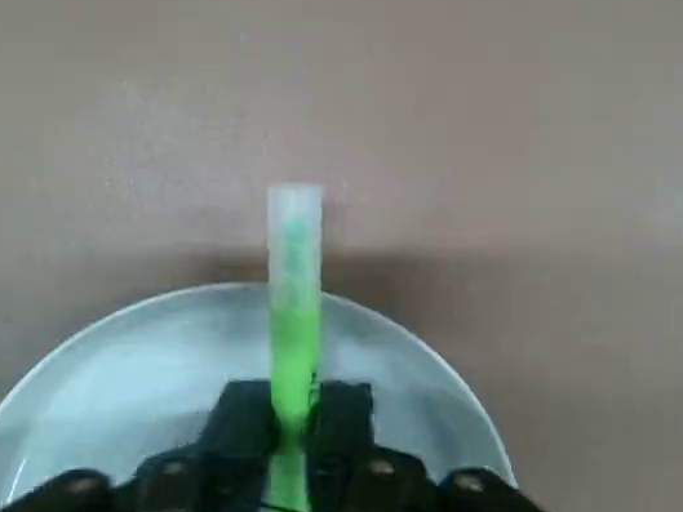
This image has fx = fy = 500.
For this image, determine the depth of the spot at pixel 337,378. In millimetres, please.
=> It's 173 millimeters away.
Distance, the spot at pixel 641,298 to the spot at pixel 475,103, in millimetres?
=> Estimated: 98 millimeters.
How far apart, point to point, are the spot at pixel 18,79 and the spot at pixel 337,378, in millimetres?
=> About 148 millimeters apart.
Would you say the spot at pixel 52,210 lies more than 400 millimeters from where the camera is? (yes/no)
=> No.
